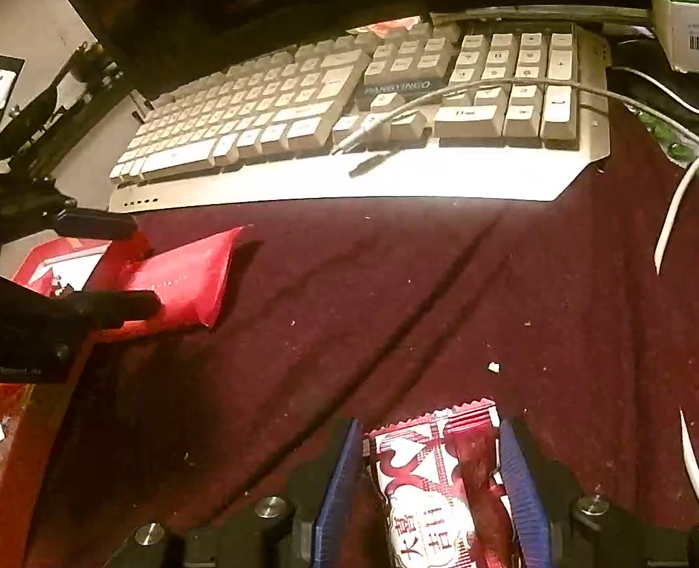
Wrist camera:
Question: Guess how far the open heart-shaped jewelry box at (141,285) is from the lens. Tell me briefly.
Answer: I can't tell, because I don't see any open heart-shaped jewelry box.

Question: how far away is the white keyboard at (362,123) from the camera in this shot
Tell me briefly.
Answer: The depth of the white keyboard at (362,123) is 8.9 inches.

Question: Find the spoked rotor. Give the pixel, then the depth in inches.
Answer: I can't find the spoked rotor in this picture.

